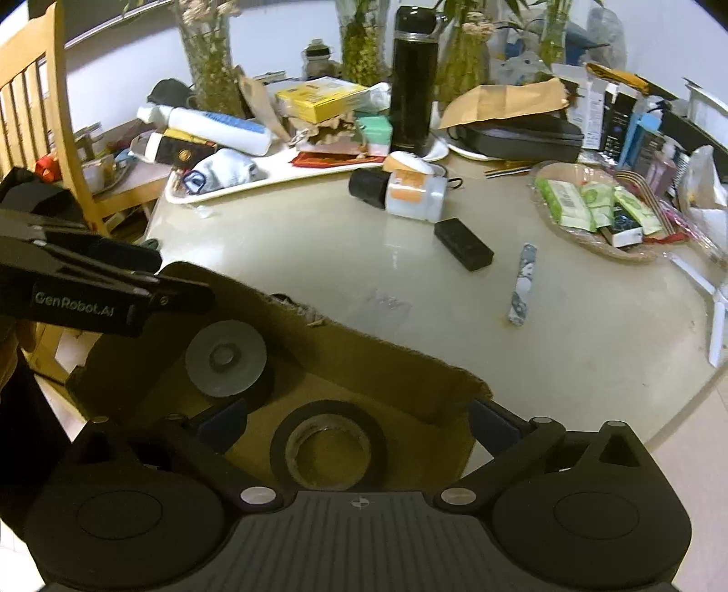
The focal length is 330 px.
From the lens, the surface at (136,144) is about 15.4 in away.
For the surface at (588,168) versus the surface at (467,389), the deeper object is the surface at (588,168).
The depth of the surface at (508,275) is 12.8 in.
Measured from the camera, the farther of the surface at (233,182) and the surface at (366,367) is the surface at (233,182).
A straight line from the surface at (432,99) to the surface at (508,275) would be 11.4 in long.
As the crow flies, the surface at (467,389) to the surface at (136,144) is 21.5 in.
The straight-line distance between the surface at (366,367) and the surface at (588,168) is 20.5 in.
